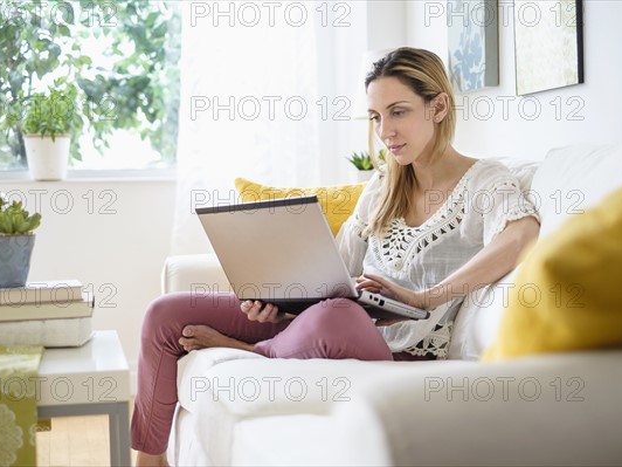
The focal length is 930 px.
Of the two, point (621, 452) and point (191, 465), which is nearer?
point (621, 452)

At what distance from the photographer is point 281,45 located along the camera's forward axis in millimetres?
4116

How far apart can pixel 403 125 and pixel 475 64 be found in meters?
0.97

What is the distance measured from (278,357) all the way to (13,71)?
2650mm

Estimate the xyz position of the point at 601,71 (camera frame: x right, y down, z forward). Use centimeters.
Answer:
(74, -41, 237)

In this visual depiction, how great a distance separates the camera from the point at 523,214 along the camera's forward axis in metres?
2.00

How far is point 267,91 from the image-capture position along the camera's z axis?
409cm

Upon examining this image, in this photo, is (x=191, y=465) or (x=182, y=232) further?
(x=182, y=232)

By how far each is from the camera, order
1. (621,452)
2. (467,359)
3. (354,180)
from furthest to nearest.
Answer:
(354,180) → (467,359) → (621,452)

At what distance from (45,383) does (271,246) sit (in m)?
0.60

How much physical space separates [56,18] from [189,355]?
249 centimetres

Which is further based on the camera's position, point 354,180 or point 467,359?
point 354,180

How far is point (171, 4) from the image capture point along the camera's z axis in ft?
14.2

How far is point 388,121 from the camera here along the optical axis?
7.57 feet

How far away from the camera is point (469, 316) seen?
6.63ft

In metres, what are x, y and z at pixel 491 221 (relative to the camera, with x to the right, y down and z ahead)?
(0.40, -0.03, 2.06)

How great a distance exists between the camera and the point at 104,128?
4299 mm

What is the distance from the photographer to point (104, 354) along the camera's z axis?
5.95 feet

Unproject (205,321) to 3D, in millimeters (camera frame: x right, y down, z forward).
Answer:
(-263, 218, 2319)

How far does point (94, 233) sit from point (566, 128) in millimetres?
2256

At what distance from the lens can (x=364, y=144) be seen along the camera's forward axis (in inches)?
158

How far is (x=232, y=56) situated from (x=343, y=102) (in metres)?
0.55

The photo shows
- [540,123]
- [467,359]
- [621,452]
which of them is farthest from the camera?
[540,123]
